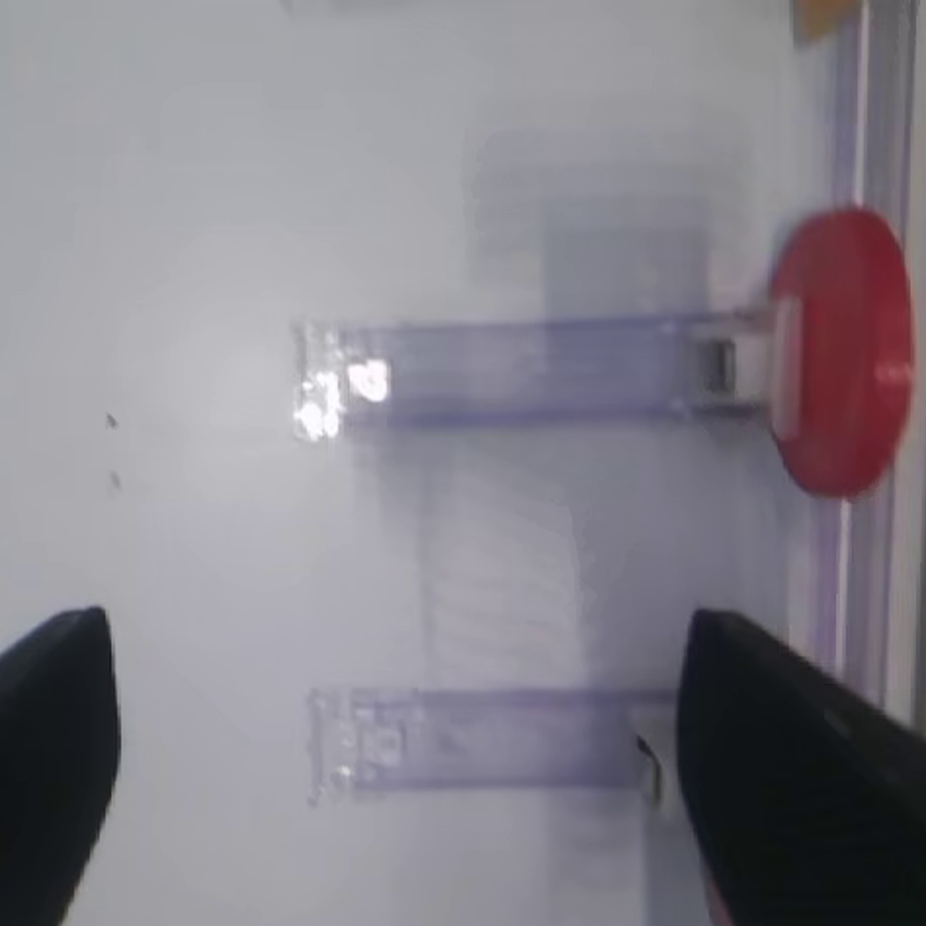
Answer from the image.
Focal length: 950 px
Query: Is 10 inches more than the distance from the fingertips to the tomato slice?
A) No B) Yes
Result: B
